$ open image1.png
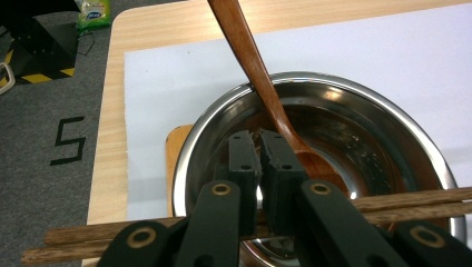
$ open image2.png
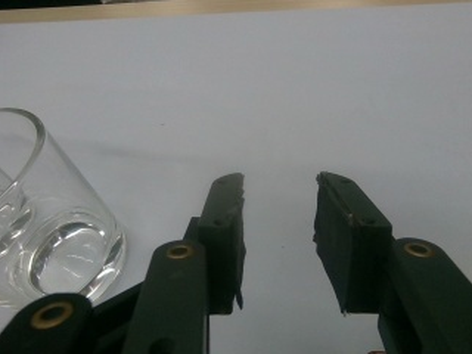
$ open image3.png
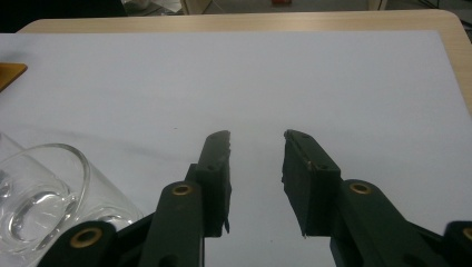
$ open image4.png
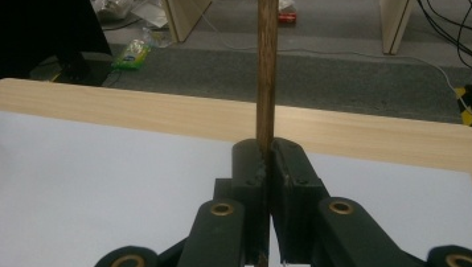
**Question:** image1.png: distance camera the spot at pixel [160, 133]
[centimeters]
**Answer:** approximately 19 cm

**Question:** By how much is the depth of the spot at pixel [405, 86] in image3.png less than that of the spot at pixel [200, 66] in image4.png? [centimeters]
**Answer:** 140 cm

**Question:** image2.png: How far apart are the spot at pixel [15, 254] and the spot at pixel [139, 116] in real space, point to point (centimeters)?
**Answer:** approximately 15 cm

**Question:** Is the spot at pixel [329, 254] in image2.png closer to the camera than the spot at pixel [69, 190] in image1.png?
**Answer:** yep

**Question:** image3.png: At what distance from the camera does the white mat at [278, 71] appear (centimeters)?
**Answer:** approximately 27 cm

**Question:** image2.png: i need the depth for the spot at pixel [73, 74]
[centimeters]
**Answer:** approximately 33 cm

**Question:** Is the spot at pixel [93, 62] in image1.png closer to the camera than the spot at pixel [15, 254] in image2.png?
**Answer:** nope

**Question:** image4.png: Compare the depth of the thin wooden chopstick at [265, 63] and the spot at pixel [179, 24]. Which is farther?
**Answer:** the spot at pixel [179, 24]

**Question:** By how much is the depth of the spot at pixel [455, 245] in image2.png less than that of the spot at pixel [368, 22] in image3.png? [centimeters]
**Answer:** 19 cm

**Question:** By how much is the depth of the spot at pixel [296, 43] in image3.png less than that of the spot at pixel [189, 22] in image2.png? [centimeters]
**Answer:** 6 cm

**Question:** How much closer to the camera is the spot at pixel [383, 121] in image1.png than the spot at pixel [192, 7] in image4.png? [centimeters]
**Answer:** 175 cm

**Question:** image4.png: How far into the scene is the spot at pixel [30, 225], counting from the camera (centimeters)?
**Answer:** approximately 31 cm

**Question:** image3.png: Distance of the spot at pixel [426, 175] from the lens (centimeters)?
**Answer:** approximately 18 cm

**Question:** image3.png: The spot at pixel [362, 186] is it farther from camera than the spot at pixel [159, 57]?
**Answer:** nope

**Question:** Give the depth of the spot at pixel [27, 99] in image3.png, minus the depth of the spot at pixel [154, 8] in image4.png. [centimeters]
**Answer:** -171 cm

